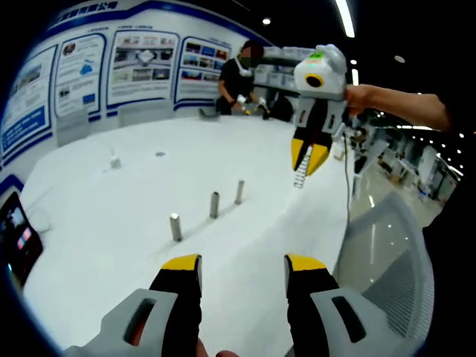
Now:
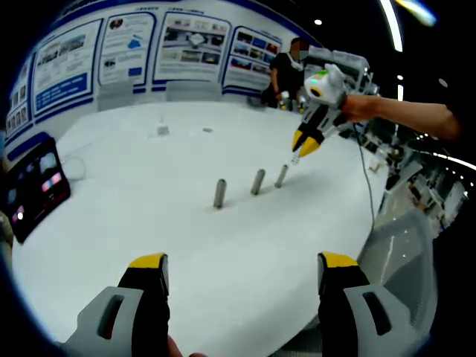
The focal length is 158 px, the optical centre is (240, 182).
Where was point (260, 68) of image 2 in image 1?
[211, 77]
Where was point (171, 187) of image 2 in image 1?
[129, 227]
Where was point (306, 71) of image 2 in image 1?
[257, 73]
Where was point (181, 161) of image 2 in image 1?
[135, 195]
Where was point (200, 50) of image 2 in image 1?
[150, 67]
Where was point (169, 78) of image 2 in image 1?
[122, 101]
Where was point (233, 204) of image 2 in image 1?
[192, 234]
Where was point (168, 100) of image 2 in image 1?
[121, 126]
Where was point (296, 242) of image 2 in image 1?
[266, 260]
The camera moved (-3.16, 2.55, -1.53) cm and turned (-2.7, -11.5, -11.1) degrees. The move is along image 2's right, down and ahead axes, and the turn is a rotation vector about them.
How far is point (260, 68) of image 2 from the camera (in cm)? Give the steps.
Same point in image 1: (211, 77)
Lens distortion: too large to triangulate
Depth ≈ 211.4 cm
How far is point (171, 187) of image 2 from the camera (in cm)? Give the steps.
Same point in image 1: (129, 227)
Lens distortion: too large to triangulate
Depth ≈ 29.0 cm
